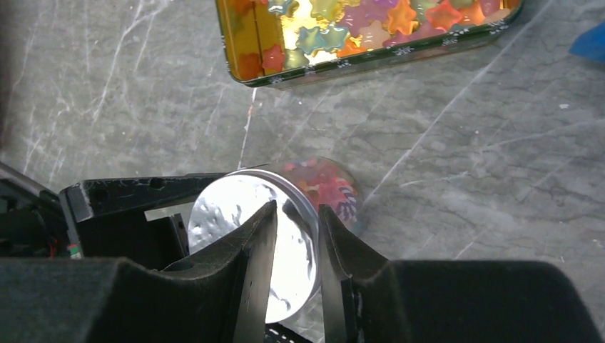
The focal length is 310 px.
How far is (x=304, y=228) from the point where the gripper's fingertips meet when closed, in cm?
1.1

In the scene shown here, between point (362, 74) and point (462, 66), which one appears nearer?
point (462, 66)

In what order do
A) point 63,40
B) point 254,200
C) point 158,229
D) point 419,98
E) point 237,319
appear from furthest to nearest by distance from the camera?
1. point 63,40
2. point 158,229
3. point 419,98
4. point 254,200
5. point 237,319

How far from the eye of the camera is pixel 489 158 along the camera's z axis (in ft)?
0.674

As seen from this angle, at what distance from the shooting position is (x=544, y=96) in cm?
18.8

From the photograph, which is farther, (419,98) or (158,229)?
(158,229)

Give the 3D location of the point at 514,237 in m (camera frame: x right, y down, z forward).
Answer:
(0.140, 0.046, 0.208)

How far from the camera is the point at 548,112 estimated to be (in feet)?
0.619

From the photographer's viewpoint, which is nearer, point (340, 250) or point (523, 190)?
point (340, 250)

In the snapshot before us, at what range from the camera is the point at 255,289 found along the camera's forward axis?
90 millimetres

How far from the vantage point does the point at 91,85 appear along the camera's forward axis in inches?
13.35

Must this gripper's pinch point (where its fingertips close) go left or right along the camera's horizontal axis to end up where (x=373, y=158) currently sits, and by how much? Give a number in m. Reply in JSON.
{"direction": "right", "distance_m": 0.055}

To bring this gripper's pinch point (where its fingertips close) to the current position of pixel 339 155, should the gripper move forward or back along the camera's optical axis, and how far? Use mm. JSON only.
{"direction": "forward", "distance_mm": 95}

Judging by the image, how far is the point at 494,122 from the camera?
20.1 centimetres

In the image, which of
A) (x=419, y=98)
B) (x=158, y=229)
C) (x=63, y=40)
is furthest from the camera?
(x=63, y=40)

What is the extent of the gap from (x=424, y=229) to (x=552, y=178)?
0.086 metres

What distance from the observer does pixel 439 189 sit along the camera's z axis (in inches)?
8.69

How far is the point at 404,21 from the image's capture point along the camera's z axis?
200mm

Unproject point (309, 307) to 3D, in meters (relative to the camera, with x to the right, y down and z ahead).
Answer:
(0.001, 0.125, 0.280)

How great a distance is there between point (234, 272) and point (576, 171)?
0.218m

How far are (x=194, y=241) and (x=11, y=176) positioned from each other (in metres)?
0.425

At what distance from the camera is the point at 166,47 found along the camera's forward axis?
0.955 feet

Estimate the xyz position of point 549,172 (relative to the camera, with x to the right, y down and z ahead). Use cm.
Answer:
(15.3, 0.2, 19.4)

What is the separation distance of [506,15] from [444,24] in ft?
0.159

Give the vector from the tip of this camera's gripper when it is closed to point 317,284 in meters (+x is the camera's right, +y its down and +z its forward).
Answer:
(0.011, 0.039, 0.006)

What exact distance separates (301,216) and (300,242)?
0.043 feet
